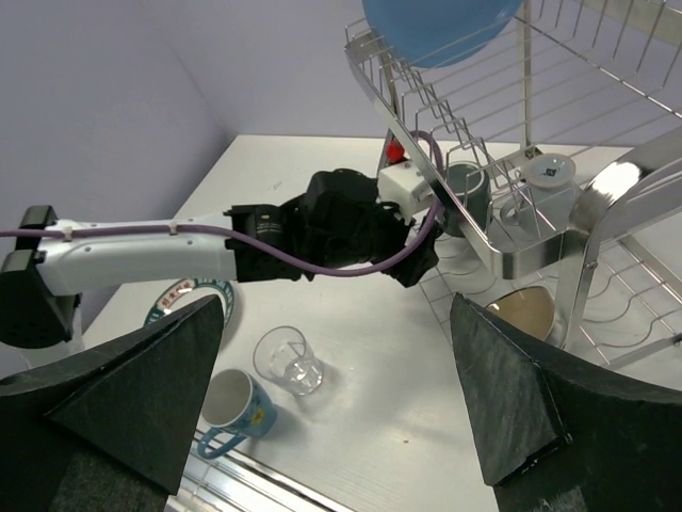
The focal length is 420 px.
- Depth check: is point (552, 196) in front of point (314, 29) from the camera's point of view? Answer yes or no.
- yes
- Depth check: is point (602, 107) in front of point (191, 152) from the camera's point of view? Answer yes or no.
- yes
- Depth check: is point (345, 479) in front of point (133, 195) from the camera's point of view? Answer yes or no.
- yes
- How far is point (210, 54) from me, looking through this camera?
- approximately 0.979 m
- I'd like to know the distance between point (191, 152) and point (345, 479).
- approximately 0.896 m
